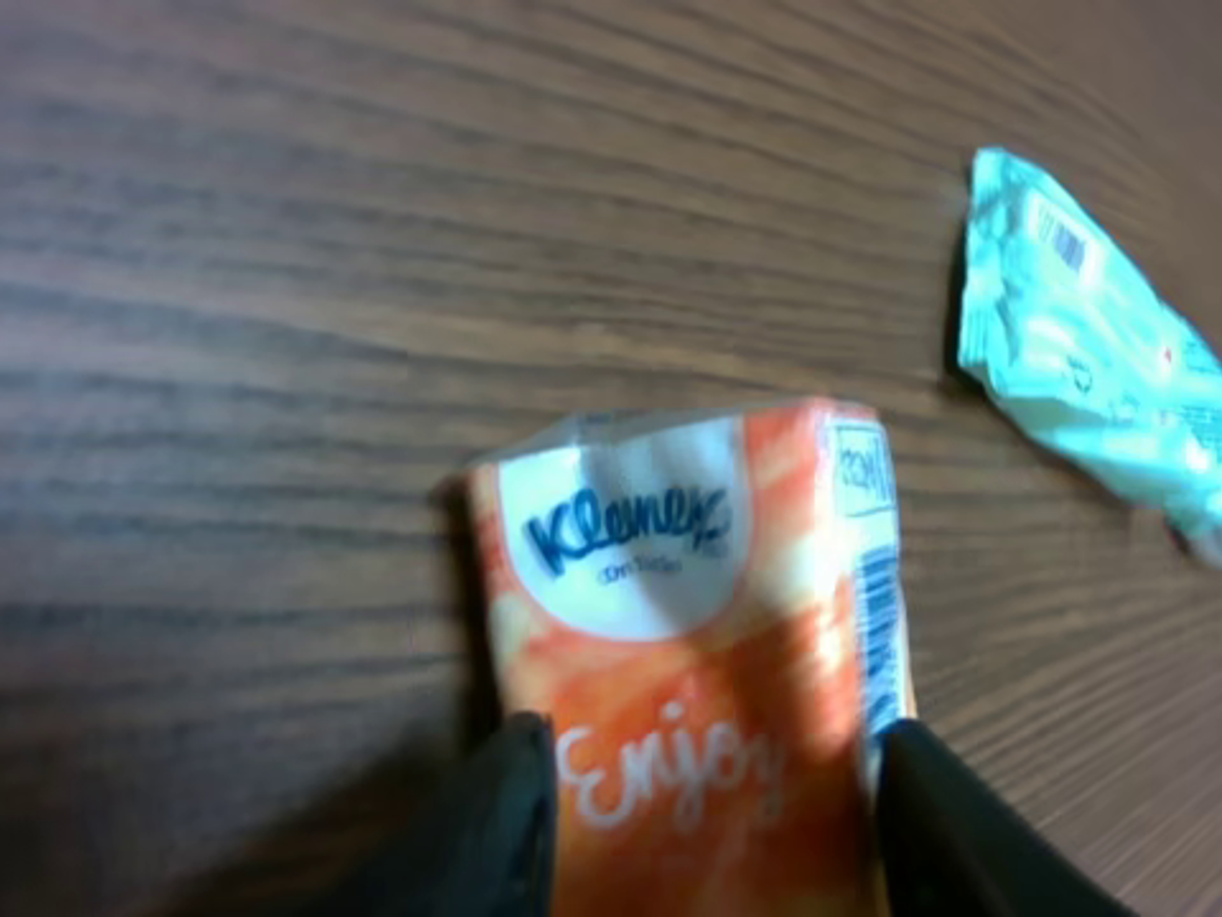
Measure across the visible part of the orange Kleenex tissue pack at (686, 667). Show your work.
Physical size ≈ 4.8 cm
Endpoints: (501, 681), (904, 651)
Size in pixels = √((904 - 501)² + (681 - 651)²) = 404 px
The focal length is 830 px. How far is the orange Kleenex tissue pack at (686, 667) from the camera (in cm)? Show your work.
Depth = focal length × physical size / size in pixels = 830 × 4.8 / 404 = 9.9 cm
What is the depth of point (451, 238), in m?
0.126
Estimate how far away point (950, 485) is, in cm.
20.6
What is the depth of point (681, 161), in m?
0.161
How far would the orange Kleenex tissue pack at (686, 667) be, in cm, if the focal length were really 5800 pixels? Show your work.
Depth = focal length × physical size / size in pixels = 5800 × 4.8 / 404 = 68.9 cm
